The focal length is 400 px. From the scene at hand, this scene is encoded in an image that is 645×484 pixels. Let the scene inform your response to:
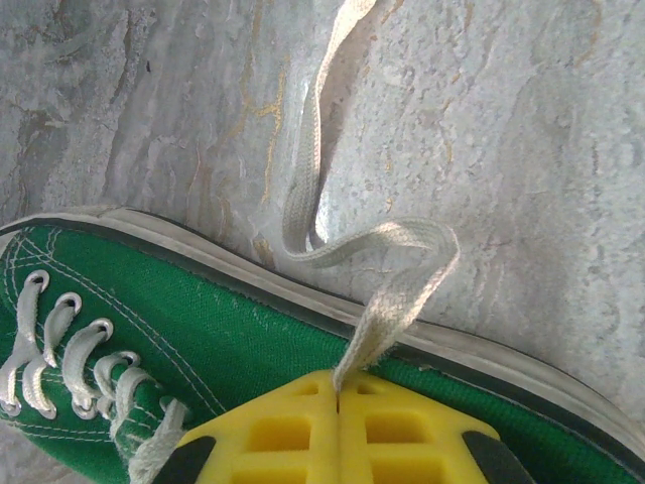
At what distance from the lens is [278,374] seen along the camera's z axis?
91 mm

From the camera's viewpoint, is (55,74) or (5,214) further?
(5,214)

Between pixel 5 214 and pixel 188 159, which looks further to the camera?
pixel 5 214

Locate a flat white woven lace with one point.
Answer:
(398, 292)

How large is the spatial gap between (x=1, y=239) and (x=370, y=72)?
0.16 metres

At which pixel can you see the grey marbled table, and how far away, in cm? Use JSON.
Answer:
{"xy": [504, 151], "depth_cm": 9.6}

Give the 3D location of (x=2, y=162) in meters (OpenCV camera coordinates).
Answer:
(-0.189, -0.047, 0.228)

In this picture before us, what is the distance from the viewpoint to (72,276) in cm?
13.6

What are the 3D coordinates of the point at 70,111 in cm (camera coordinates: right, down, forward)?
(-12.7, -6.5, 19.3)

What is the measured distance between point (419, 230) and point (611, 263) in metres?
0.04

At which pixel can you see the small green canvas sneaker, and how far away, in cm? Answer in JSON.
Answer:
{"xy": [233, 334], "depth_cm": 9.9}

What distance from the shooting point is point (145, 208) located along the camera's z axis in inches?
6.44

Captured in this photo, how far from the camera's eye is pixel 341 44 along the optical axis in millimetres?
119

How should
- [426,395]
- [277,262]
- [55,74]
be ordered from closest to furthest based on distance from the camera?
[426,395] < [277,262] < [55,74]

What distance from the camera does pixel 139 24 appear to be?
16.6 centimetres

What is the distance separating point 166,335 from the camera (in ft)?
0.36

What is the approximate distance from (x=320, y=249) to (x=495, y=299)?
51 mm

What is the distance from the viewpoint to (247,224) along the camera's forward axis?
13.7 cm

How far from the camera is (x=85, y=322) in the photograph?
12.9 cm
